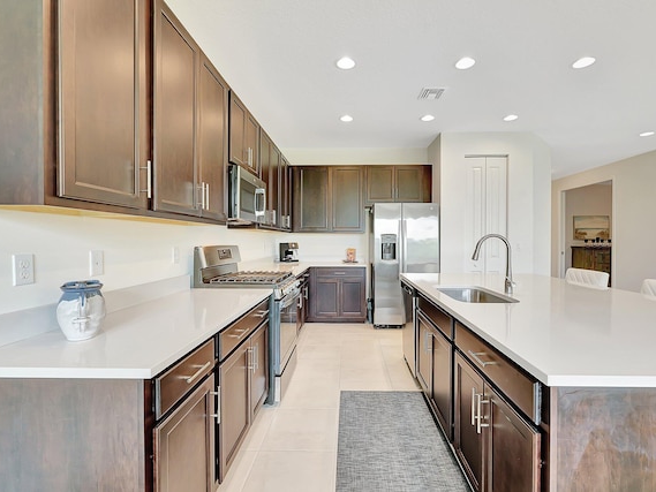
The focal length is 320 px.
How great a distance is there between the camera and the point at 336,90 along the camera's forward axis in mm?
3051

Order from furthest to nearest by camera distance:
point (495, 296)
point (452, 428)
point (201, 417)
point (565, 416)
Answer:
point (495, 296) → point (452, 428) → point (201, 417) → point (565, 416)

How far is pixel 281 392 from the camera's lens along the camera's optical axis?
2.48 meters

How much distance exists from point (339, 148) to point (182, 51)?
139 inches

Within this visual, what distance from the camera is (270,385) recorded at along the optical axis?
7.77 feet

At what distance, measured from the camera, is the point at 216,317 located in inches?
61.3

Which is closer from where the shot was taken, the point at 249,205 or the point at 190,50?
the point at 190,50

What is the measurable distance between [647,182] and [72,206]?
23.8 feet

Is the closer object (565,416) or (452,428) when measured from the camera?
(565,416)

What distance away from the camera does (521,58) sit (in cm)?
241

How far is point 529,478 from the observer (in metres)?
0.93

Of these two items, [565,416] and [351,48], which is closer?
[565,416]

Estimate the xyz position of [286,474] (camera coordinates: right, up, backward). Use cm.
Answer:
(-21, -120, -171)

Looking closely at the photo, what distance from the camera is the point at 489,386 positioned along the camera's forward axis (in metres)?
1.22

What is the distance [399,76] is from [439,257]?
238cm

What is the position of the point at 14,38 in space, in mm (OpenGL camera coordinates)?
(-875, 581, -955)

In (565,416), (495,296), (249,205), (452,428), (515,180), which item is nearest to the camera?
(565,416)

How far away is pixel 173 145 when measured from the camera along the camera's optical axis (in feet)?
5.30

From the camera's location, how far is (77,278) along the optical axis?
4.82 feet

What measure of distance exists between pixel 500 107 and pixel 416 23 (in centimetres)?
183

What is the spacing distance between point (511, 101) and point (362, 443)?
338cm

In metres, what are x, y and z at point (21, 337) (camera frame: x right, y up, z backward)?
(-1.09, -0.33, -1.22)

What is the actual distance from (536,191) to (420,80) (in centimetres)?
275
